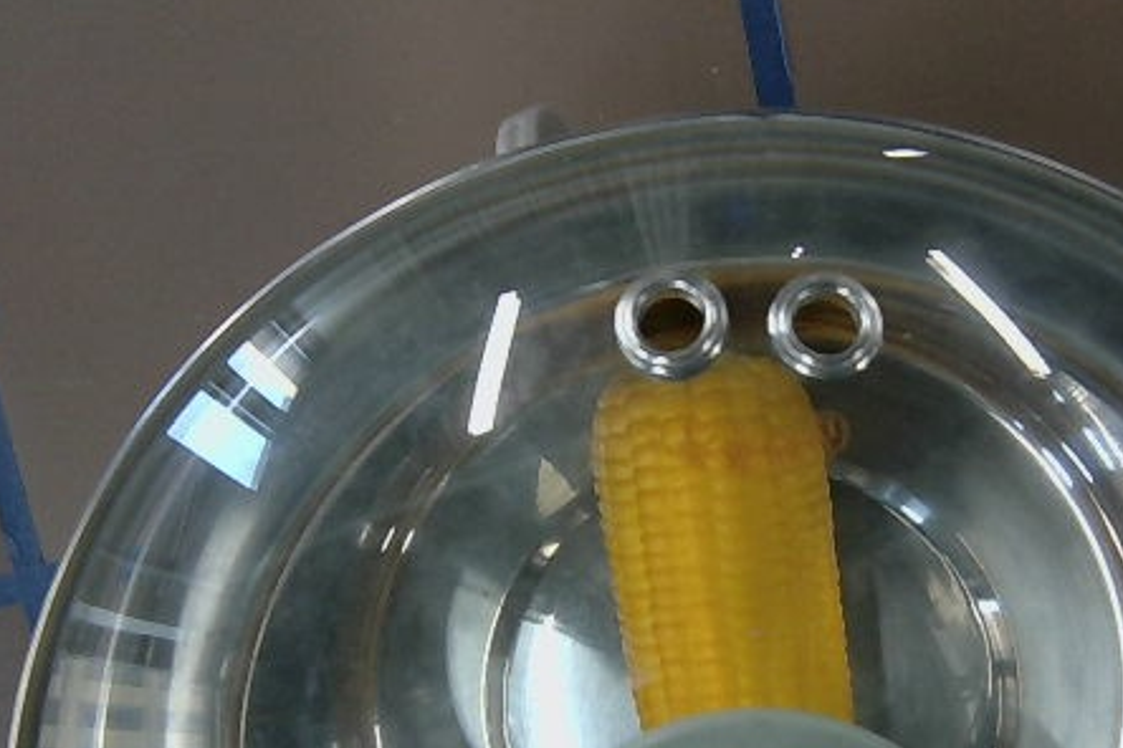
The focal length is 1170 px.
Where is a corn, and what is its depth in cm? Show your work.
Location: (706, 463)
Opposite edges: (611, 556), (832, 533)
Size in the image = √((832 − 611)² + (556 − 533)²) = 222 px
Real size ≈ 4.7 cm
Depth = focal length × real size / size in the image = 1170 × 4.7 / 222 = 24.8 cm
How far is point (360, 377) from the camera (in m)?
0.205
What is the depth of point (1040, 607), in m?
0.280
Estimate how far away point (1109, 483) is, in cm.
24.0
